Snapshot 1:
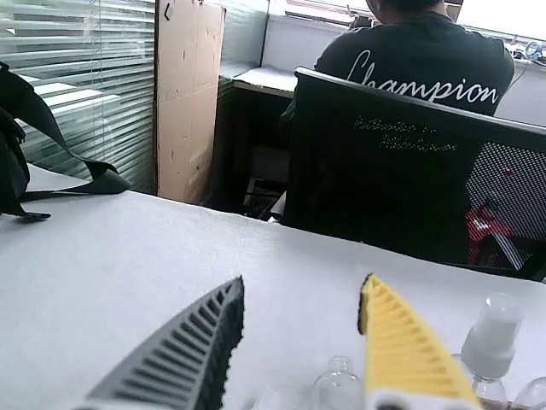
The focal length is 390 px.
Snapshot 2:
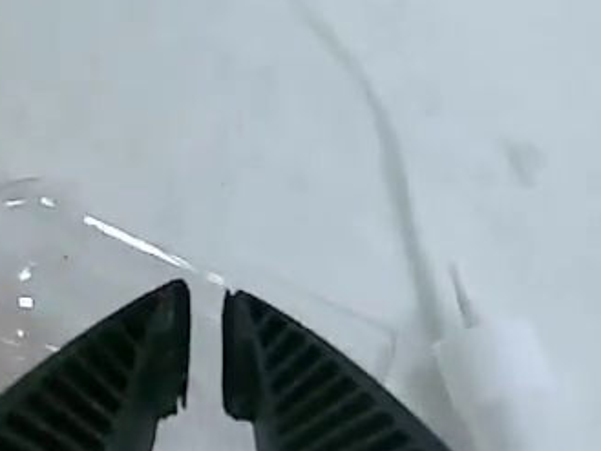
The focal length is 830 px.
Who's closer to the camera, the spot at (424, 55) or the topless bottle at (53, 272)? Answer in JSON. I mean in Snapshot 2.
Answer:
{"estimate": "topless bottle at (53, 272)"}
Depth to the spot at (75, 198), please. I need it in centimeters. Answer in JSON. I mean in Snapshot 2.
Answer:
{"estimate_cm": 21.3}
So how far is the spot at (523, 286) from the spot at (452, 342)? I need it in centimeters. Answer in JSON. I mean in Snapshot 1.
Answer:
{"estimate_cm": 16.2}
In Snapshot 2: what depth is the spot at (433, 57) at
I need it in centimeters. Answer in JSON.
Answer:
{"estimate_cm": 24.1}
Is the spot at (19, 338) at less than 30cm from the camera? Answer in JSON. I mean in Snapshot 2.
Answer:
{"estimate": true}
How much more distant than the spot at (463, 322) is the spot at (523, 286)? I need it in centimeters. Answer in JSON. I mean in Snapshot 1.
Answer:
{"estimate_cm": 7.5}
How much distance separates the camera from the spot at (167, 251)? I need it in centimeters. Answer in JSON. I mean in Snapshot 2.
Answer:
{"estimate_cm": 21.0}
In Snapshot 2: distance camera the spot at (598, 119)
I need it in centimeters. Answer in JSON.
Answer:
{"estimate_cm": 23.8}
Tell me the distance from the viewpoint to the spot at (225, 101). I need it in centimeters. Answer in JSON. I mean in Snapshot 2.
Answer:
{"estimate_cm": 22.9}
